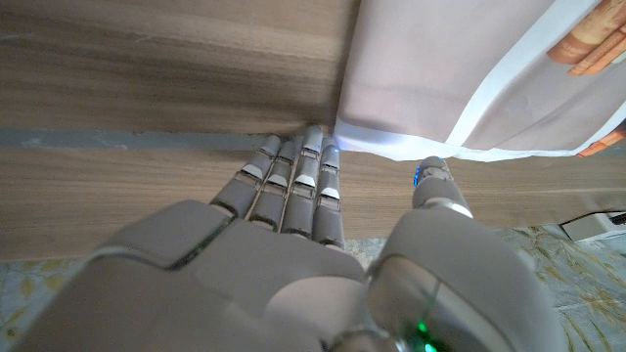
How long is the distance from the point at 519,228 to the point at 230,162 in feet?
2.187

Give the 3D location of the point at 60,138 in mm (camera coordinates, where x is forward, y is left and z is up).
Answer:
(156, 184, 30)

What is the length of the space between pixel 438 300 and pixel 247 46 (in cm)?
14.1

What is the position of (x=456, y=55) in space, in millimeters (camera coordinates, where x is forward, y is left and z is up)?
(129, -83, 71)

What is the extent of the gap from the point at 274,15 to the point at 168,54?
0.063 m

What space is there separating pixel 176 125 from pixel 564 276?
0.711m

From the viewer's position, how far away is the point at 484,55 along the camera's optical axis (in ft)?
0.430

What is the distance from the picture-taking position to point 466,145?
0.176 metres

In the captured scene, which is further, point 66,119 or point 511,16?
point 66,119

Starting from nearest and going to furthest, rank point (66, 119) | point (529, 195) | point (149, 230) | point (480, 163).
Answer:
point (149, 230) → point (66, 119) → point (480, 163) → point (529, 195)

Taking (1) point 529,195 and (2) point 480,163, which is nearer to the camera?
(2) point 480,163

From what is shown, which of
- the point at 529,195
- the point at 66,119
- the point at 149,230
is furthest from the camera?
the point at 529,195

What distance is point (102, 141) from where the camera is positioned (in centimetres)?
16.3

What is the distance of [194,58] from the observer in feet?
0.415

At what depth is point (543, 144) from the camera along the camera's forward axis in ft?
0.646

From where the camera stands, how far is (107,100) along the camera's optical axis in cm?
13.9

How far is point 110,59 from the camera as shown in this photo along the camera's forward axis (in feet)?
0.395

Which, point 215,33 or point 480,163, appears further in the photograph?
point 480,163

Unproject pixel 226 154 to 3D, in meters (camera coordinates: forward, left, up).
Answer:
(0.192, 0.080, 0.024)

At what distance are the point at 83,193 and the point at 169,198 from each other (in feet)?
0.228

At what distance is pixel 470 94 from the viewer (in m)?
0.149

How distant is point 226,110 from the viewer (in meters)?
0.157

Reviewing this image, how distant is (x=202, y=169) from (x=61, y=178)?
114mm
